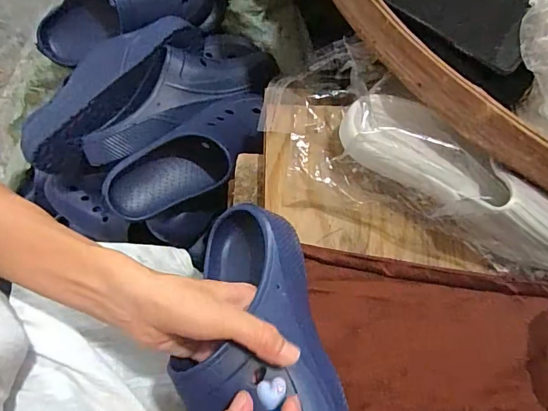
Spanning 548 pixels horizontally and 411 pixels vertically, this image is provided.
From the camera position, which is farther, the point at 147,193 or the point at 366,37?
the point at 147,193

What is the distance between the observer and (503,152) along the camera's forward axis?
36.1 centimetres

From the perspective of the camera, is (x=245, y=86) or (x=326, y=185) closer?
(x=326, y=185)

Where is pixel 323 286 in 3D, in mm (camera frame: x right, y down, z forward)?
(46, 75, 410)

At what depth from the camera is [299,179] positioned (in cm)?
43.4

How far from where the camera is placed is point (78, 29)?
72.2 cm

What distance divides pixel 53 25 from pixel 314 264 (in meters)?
0.59

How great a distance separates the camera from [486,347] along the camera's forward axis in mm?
400

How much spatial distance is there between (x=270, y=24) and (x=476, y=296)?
0.71 m

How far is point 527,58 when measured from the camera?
37.6 centimetres

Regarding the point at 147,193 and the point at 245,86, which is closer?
the point at 147,193

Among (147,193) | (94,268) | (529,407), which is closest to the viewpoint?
(94,268)

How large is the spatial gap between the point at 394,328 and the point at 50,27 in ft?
2.21

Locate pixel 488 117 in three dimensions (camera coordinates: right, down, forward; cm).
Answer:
(17.3, -7.1, 35.2)

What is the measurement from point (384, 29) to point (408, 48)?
28mm

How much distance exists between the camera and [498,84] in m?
0.41

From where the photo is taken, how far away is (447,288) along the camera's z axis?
0.41 metres

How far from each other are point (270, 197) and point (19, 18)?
1356mm

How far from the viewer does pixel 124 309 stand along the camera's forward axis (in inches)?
12.04

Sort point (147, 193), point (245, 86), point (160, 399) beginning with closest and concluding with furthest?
point (160, 399), point (147, 193), point (245, 86)

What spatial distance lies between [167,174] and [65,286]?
30.4 centimetres

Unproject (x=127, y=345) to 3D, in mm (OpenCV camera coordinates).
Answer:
(-141, 135, 443)

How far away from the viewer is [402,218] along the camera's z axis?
1.427ft
